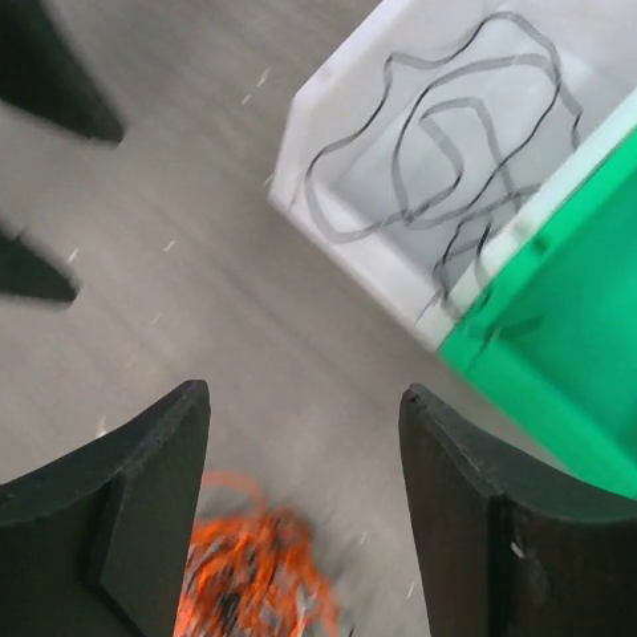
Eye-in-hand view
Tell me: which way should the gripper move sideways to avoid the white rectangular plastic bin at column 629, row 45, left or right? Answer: left
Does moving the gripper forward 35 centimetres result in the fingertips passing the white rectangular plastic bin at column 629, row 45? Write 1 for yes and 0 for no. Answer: 1
